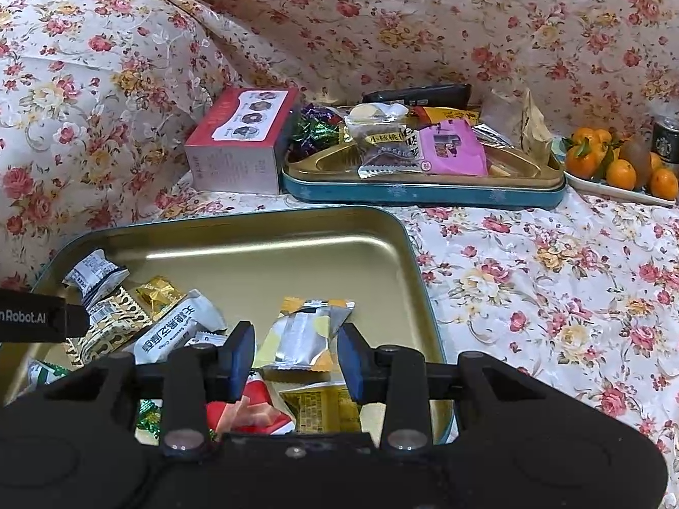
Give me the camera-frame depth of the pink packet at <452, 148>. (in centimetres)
35.3 cm.
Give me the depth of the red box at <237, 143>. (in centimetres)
37.0 cm.
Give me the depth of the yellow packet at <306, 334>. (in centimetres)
23.3 cm.
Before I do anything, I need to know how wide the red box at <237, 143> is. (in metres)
About 0.105 m, judging by the image.
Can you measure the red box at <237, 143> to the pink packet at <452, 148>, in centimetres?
About 21.6 cm apart.
